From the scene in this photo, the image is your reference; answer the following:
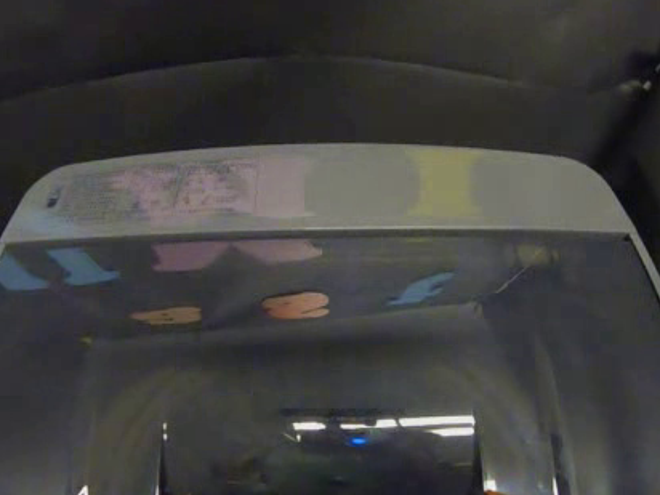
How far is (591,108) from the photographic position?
630 millimetres

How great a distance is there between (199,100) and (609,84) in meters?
0.511

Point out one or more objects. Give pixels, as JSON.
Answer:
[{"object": "washing machine", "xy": [332, 345]}]

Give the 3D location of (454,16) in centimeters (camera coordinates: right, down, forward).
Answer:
(12.8, -28.4, 49.9)

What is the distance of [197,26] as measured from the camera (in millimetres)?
475

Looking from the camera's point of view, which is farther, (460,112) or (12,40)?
(460,112)

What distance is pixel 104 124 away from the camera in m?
0.547

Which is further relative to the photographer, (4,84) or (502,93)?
(502,93)

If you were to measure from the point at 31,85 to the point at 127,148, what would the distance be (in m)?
0.148

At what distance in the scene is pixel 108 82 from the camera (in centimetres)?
50.7

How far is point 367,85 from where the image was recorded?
0.562m

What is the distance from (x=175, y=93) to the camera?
0.535 meters

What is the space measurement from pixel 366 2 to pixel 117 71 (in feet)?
0.876

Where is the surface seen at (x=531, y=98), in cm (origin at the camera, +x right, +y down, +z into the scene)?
(24.8, -21.9, 60.2)

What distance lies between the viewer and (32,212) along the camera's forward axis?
0.940 feet

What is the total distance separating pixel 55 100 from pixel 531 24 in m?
0.531

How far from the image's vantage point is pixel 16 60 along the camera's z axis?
456 millimetres
